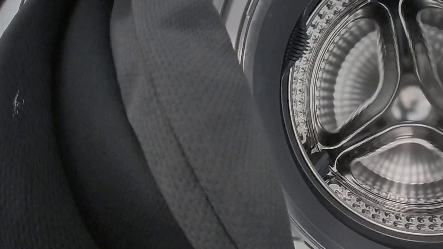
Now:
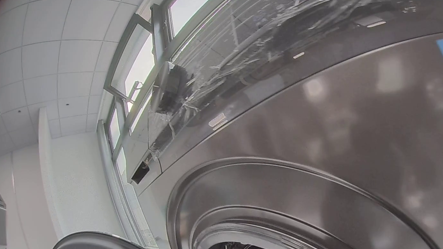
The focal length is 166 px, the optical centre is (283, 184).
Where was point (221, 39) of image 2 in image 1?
out of view
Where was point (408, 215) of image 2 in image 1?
out of view
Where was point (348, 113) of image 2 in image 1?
out of view
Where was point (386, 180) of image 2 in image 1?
out of view
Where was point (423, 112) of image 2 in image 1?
out of view
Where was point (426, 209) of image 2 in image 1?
out of view
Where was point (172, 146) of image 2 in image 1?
out of view
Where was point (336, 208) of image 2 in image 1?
out of view
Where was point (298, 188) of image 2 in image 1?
out of view
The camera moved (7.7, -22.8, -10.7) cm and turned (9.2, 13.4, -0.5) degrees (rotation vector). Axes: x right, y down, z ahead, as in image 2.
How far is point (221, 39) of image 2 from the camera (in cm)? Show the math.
In image 1: out of view, so can't triangulate
Depth by eye ~ 10.7 cm
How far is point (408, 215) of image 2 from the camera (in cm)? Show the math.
In image 1: out of view, so can't triangulate
Depth by eye ~ 9.1 cm
